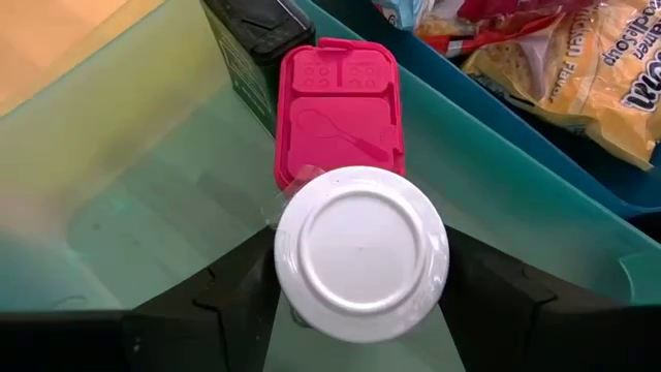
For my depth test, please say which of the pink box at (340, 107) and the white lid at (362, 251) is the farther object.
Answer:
The pink box
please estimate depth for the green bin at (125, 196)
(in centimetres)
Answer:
~20.4 cm
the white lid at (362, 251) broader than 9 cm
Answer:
No
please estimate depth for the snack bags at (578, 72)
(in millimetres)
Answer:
~173 mm
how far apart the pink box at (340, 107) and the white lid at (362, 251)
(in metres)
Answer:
~0.070 m
